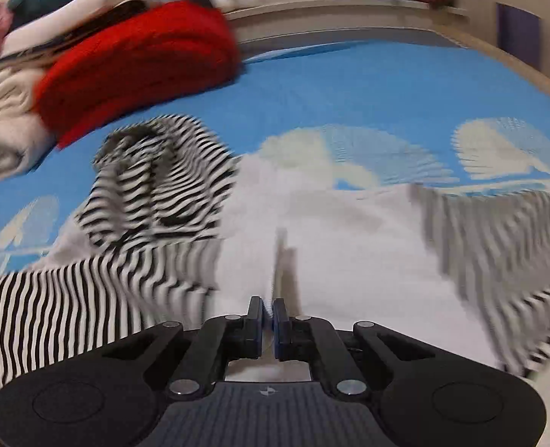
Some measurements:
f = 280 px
Q: Determine whether the red knitted garment seen at (139, 60) is positioned at a distance of less than 100 cm from the camera. Write 1 for yes and 0 for no.
A: 1
Q: Determine whether the surface at (58, 208) is positioned at a distance of less than 70 cm from the camera. Write 1 for yes and 0 for no.
A: 1
Q: Determine whether the surface at (358, 156) is positioned at a distance of less than 50 cm from the camera. Write 1 for yes and 0 for no.
A: 1
